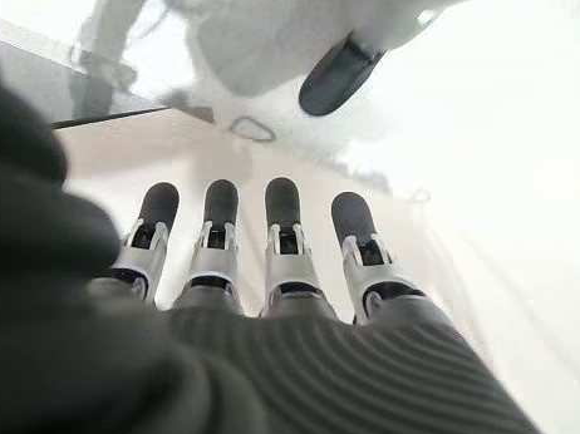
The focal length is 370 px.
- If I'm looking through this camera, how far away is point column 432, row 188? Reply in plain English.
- Close to 21.1 inches.
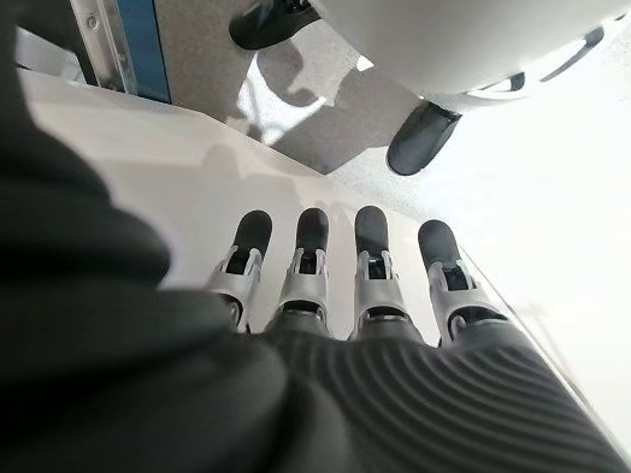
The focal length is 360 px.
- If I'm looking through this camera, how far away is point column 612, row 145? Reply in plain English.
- Close to 19.6 inches.
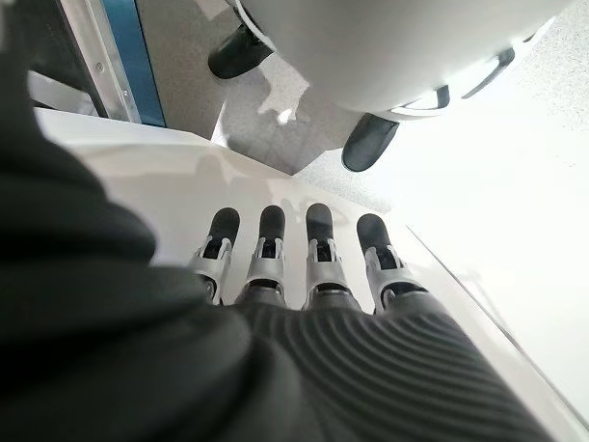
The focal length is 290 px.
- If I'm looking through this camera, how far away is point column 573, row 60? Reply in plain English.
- Close to 18.7 inches.
